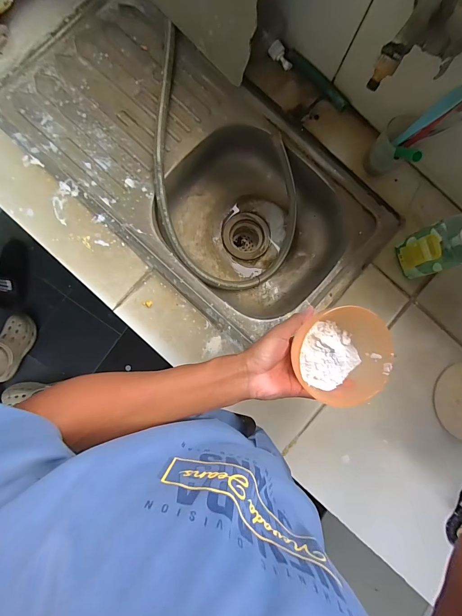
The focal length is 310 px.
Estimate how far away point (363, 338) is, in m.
0.368
